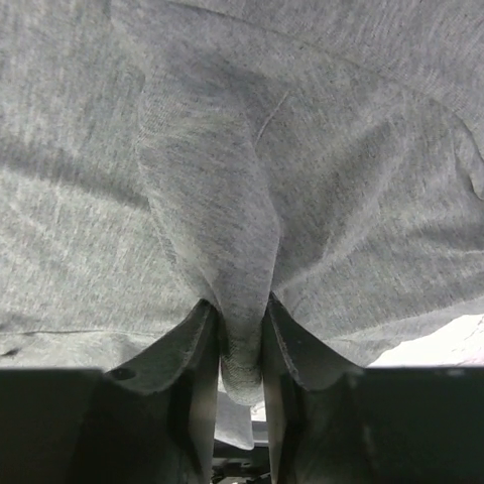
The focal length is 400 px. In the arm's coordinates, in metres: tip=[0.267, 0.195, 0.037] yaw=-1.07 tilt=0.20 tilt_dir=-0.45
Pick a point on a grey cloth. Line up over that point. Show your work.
Grey cloth: pixel (357, 158)
Spot straight below the gripper: (239, 298)
Error right in the picture ≈ 0.048 m
Error up in the picture ≈ 0.041 m
Picture right, in the arm's axes = (cos(yaw), sin(yaw)) = (cos(-1.07), sin(-1.07)) = (0.480, -0.877)
Picture up, in the arm's axes = (-sin(yaw), cos(yaw)) = (0.877, 0.480)
Move = error right · picture right + error up · picture up = 0.048 · (0.480, -0.877) + 0.041 · (0.877, 0.480) = (0.059, -0.022) m
Goal = tip + move = (0.267, 0.195) + (0.059, -0.022) = (0.326, 0.173) m
Distance to move = √(0.059² + (-0.022)²) = 0.063 m
Lined up before moving (within 0.02 m)? 0.063 ≥ 0.02, so no
